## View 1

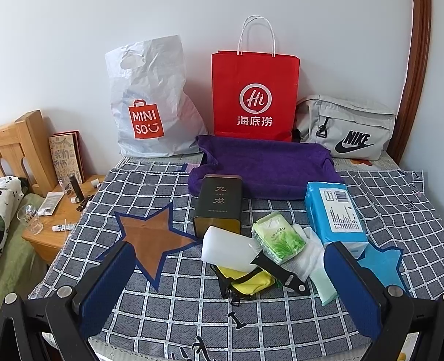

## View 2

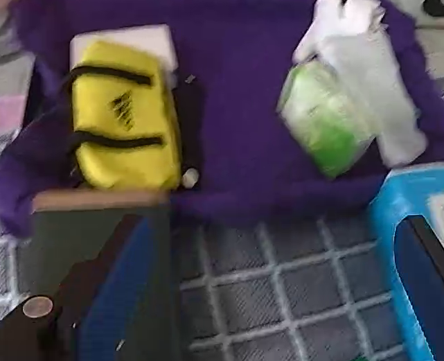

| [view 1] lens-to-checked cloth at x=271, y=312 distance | 28.7cm |
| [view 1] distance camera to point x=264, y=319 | 27.9cm |
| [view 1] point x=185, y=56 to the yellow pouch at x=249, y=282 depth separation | 29.8cm |
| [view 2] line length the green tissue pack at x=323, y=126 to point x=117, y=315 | 22.8cm |
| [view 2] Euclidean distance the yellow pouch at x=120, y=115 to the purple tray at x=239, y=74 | 12.7cm |
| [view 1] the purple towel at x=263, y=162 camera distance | 59.0cm |
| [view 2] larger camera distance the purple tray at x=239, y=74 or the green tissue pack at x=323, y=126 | the purple tray |
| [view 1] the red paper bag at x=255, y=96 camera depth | 56.1cm |
